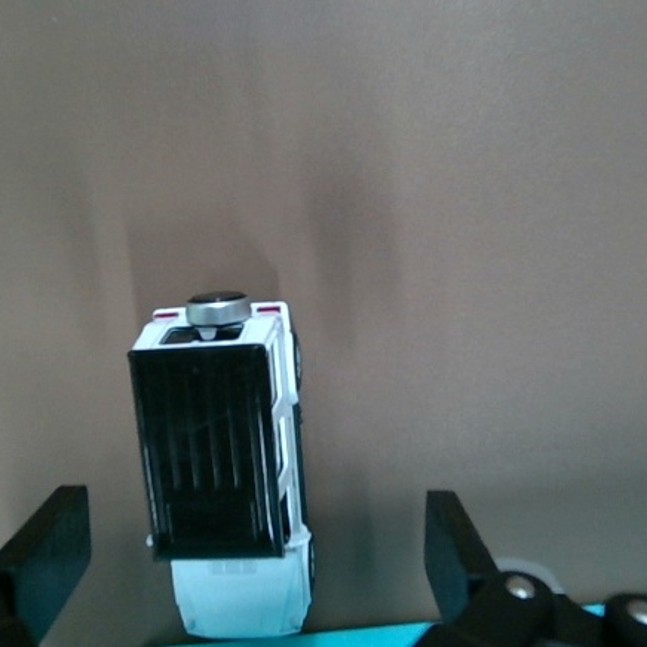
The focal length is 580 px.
Query: left or right to line up w/ the white jeep toy?
Result: Left
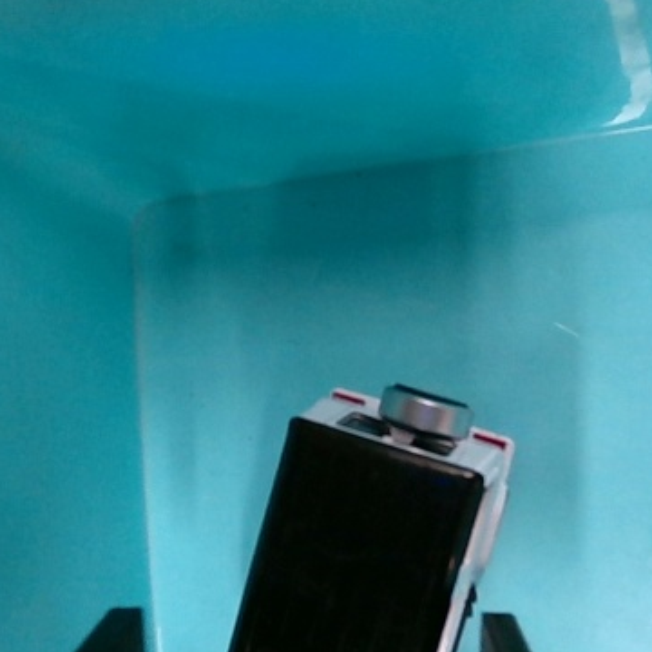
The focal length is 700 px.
Query: left or right to line up w/ the turquoise bin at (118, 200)?
Result: Left
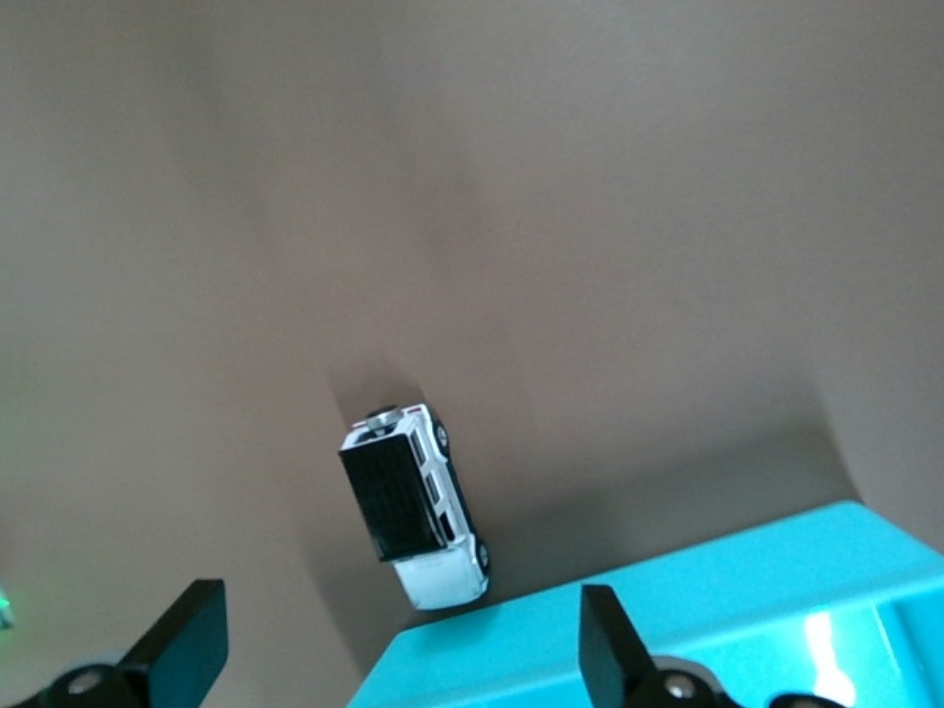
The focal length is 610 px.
Query: left or right to line up w/ the turquoise bin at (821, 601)?
Result: Right
